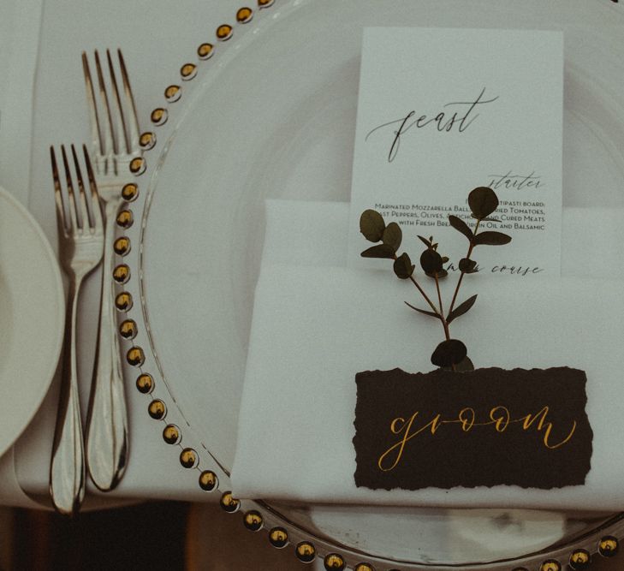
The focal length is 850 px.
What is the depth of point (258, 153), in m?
0.413
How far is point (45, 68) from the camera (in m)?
0.483
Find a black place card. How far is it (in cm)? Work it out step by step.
Pixel: (472, 429)
Edge pixels: (356, 431), (591, 427)
Apparent span = √((591 - 356)² + (431 - 427)²) = 235 px
Physical span ≈ 10.1 cm
Depth = focal length × physical span / apparent span = 850 × 10.1 / 235 = 36.5 cm
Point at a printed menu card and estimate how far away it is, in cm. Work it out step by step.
Pixel: (461, 140)
Edge pixels: (429, 29), (501, 274)
Apparent span = √((501 - 429)² + (274 - 29)²) = 255 px
Physical span ≈ 11.9 cm
Depth = focal length × physical span / apparent span = 850 × 11.9 / 255 = 39.7 cm
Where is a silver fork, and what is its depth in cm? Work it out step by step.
Pixel: (109, 187)
Edge pixels: (106, 488), (109, 53)
Apparent span = √((109 - 106)² + (488 - 53)²) = 435 px
Physical span ≈ 21.5 cm
Depth = focal length × physical span / apparent span = 850 × 21.5 / 435 = 42.0 cm
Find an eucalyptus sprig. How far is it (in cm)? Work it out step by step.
Pixel: (436, 267)
Edge pixels: (448, 216), (454, 370)
Apparent span = √((454 - 448)² + (370 - 216)²) = 154 px
Physical span ≈ 6.8 cm
Depth = focal length × physical span / apparent span = 850 × 6.8 / 154 = 37.5 cm
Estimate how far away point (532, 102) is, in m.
0.400
